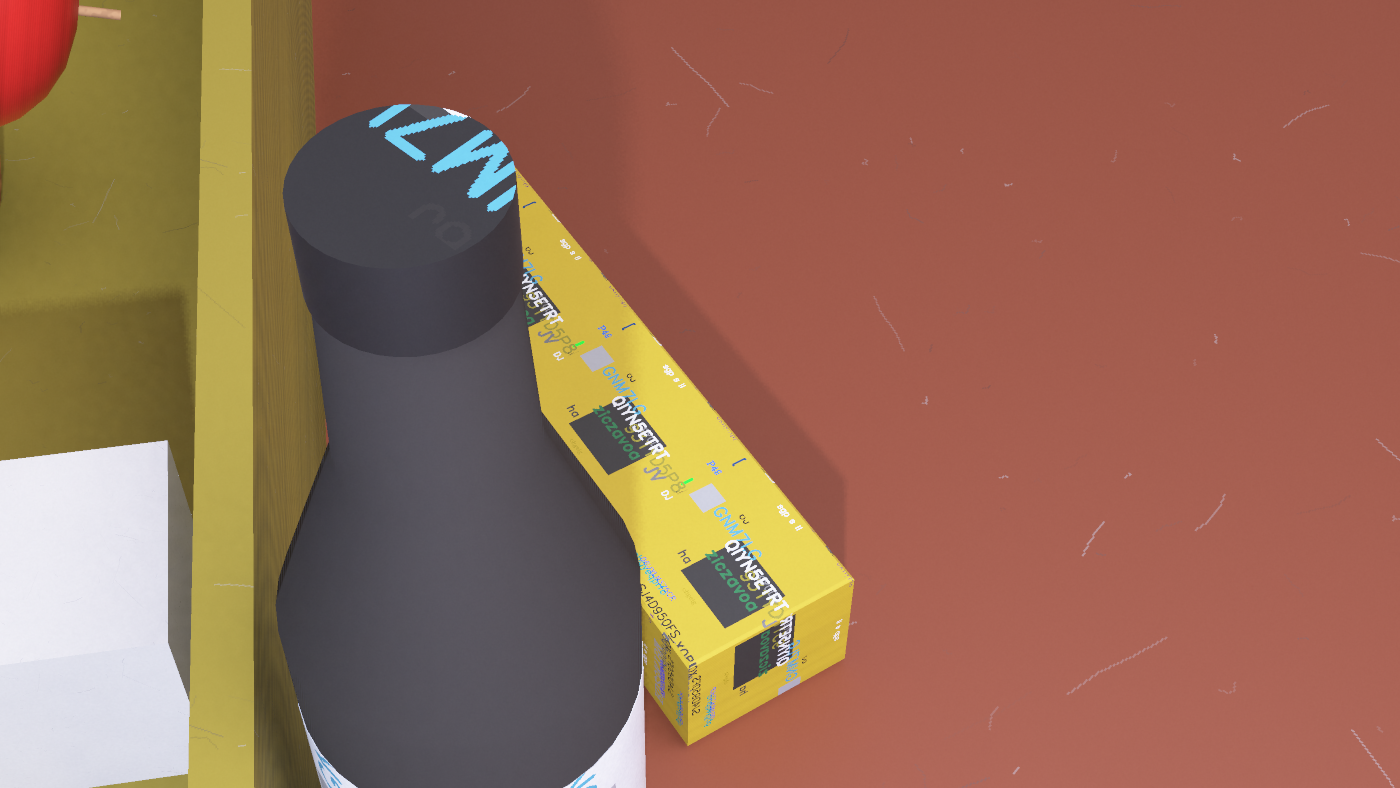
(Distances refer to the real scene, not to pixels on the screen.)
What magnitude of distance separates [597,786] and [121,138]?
325 millimetres

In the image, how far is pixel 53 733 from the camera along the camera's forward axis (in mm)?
438

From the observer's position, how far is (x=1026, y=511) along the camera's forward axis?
1.683 ft

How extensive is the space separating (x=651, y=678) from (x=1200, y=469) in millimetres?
158

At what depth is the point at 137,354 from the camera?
0.54 meters

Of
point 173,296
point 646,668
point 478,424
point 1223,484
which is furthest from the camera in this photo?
point 173,296

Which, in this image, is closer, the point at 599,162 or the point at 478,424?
the point at 478,424

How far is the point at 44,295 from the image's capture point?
552 mm

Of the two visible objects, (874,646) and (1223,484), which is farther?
(1223,484)

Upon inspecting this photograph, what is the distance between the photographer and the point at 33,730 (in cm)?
43.5

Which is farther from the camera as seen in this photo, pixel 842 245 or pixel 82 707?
pixel 842 245

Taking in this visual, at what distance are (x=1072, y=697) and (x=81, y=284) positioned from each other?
289mm

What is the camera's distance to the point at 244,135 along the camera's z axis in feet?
1.39

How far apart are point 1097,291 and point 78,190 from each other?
0.29 m

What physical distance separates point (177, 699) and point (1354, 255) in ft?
1.13

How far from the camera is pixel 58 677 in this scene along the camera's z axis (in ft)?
1.38

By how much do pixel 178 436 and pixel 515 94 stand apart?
0.16 metres

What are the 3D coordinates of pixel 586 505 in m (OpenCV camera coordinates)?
(-0.018, 0.017, 0.314)

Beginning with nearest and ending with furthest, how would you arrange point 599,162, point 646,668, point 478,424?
point 478,424, point 646,668, point 599,162

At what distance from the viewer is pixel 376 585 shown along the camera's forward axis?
0.980 ft

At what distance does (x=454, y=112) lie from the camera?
0.27m

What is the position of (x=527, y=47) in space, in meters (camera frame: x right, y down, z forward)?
(-0.054, -0.108, 0.624)

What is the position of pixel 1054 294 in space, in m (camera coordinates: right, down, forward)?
(0.099, -0.028, 0.560)
